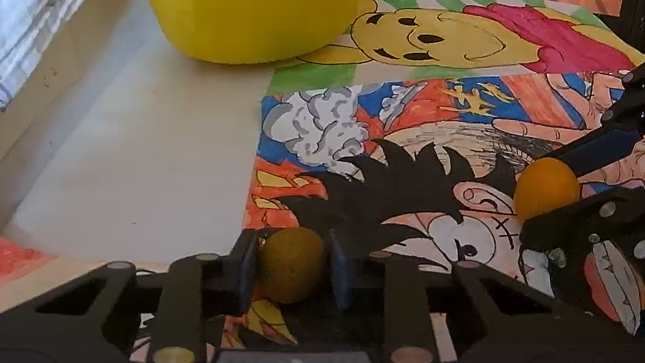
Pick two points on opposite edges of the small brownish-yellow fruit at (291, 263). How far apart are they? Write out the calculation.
Actual size ≈ 2.9 cm
Endpoints: (288, 304), (295, 228)
Size in the image = √((295 - 288)² + (304 - 228)²) = 76 px
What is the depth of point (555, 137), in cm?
20.4
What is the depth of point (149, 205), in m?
0.200
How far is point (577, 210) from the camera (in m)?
0.126
